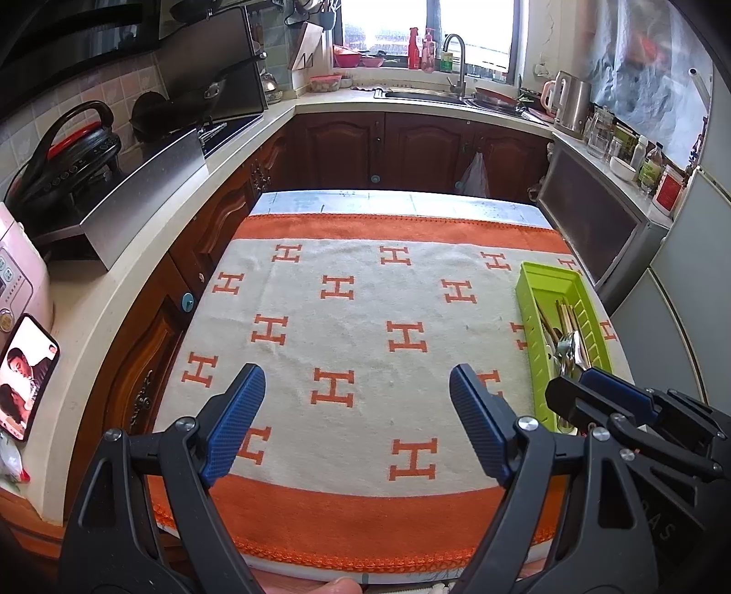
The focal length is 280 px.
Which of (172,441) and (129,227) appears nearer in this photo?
(172,441)

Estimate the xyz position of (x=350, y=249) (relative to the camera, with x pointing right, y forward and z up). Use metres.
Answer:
(-0.013, 0.454, 0.061)

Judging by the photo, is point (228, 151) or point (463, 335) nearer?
point (463, 335)

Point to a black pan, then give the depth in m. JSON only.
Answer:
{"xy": [151, 114], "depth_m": 0.487}

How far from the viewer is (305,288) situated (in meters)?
0.398

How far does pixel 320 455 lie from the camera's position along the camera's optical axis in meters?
0.246

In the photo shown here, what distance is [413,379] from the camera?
0.998 feet

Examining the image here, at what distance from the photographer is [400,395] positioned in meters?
0.291

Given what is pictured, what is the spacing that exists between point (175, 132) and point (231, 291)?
2.005 feet

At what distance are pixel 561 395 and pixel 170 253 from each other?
0.539m

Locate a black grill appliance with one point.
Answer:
[69,146]

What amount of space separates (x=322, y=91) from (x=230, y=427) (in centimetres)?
142.6

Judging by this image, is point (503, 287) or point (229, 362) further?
point (503, 287)

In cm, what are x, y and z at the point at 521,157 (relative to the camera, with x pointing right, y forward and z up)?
(70.5, 97.0, 55.9)

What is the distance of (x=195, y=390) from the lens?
0.939 feet

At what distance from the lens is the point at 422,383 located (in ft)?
0.983

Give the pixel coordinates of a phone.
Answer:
(28, 375)

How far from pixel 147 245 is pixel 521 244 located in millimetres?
639

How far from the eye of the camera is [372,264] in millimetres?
429

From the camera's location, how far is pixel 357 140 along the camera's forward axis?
1010mm
